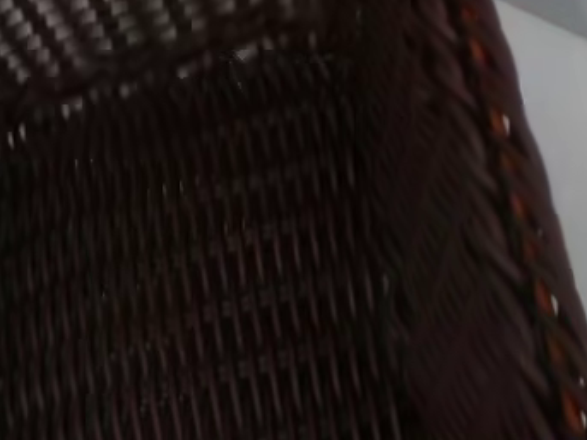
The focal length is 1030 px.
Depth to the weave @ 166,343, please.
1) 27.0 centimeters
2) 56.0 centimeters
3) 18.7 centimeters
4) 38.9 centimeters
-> 4
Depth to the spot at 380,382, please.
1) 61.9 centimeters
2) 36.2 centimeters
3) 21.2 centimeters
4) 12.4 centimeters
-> 2
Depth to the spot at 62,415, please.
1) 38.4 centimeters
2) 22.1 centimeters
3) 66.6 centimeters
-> 1
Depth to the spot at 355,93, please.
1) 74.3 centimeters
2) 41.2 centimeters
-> 2
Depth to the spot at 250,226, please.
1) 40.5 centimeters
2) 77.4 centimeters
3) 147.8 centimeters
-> 1
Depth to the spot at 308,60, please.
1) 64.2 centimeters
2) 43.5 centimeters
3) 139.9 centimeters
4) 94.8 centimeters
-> 2
